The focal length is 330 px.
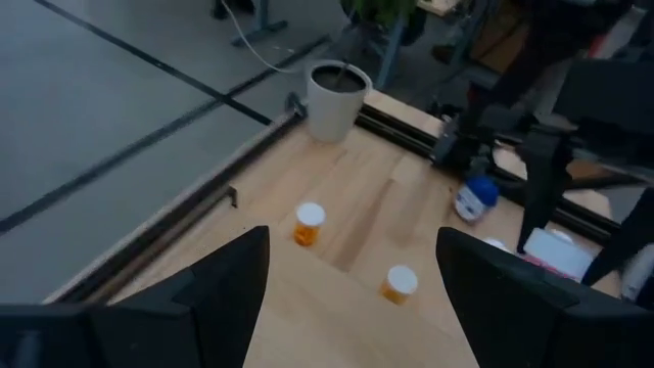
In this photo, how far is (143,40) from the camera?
99.51 inches

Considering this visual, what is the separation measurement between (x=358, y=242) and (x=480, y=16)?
2238 mm

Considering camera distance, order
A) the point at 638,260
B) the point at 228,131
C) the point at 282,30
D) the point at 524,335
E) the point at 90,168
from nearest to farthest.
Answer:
the point at 524,335
the point at 638,260
the point at 90,168
the point at 228,131
the point at 282,30

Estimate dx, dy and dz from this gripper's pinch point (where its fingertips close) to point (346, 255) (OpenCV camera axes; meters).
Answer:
(0.020, 0.097, 0.455)

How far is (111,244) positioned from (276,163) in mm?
1073

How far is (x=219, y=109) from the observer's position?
6.956 ft

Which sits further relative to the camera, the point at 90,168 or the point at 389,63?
the point at 389,63

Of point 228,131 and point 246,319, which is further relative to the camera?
point 228,131

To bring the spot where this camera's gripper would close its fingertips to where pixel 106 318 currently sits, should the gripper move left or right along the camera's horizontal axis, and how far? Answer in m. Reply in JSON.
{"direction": "left", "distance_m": 0.035}

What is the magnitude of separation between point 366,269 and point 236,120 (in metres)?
1.75

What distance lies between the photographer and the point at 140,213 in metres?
1.48

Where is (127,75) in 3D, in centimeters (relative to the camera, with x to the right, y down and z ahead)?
(-134.9, -74.8, 219.1)

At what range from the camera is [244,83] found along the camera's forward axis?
2.39 metres

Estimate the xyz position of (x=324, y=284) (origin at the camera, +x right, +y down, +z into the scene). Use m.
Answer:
(-0.005, 0.106, 0.360)

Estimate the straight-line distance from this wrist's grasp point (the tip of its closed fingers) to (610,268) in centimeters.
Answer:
19.6

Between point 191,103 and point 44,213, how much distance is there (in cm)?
101.8

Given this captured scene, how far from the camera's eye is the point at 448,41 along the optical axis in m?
3.56

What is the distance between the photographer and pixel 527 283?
68mm

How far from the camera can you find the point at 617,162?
0.690 ft

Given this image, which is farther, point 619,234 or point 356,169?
point 356,169

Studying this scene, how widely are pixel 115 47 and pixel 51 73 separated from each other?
48.7cm

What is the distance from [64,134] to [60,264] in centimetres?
81.7

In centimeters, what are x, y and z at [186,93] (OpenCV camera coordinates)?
(-94.3, -61.8, 217.6)

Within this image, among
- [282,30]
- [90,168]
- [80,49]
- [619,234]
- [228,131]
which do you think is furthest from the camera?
[282,30]

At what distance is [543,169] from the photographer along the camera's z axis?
236 mm

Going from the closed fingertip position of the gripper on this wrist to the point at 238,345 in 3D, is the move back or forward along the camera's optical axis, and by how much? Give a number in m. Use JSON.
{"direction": "back", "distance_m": 0.031}

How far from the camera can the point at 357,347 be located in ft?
1.05
